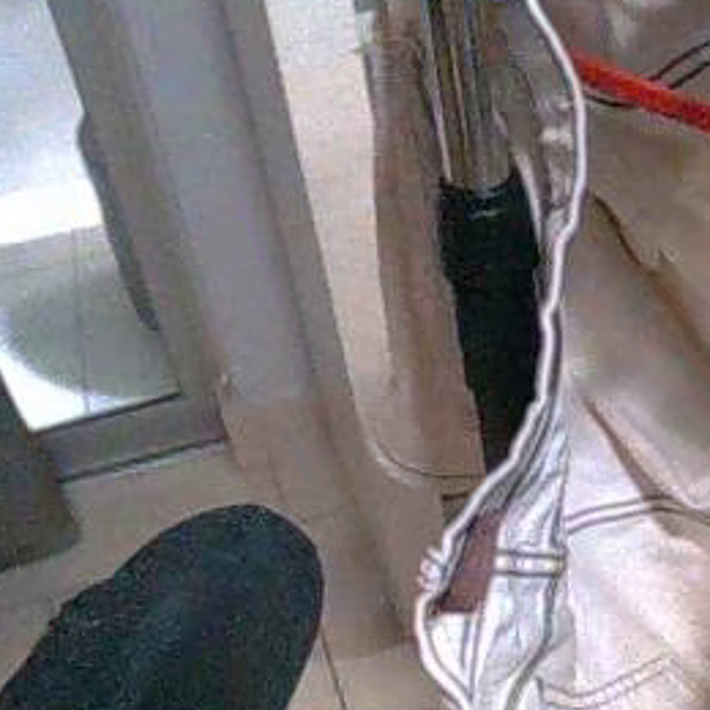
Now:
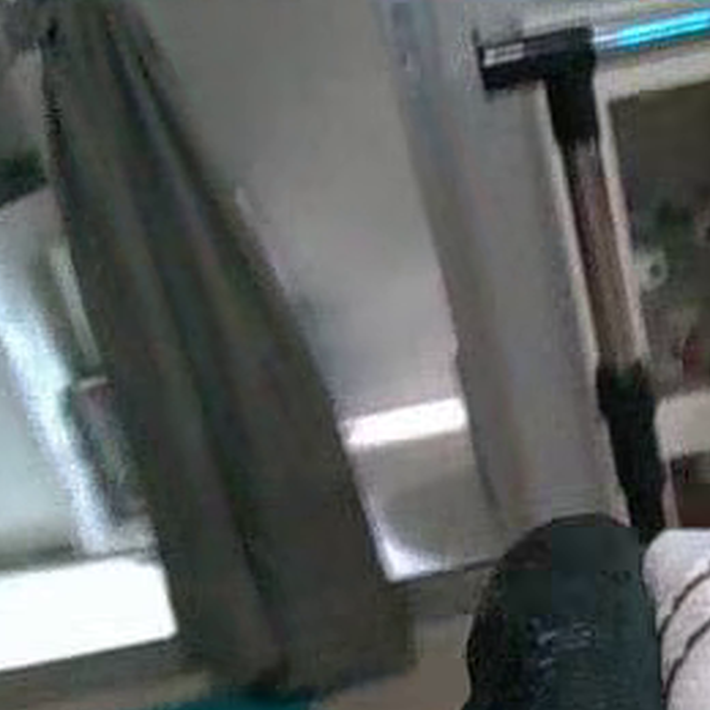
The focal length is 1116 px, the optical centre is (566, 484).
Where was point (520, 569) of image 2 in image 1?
on the gripper
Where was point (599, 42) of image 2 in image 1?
out of view
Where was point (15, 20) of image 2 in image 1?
out of view
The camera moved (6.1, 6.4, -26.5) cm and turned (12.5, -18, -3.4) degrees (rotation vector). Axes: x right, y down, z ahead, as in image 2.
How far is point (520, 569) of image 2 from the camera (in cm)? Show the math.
Match in image 1: it moves with the camera, so can't triangulate
Depth by eye ≈ 8.1 cm
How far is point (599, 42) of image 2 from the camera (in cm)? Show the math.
Match in image 1: out of view, so can't triangulate
Depth by eye ≈ 54.9 cm
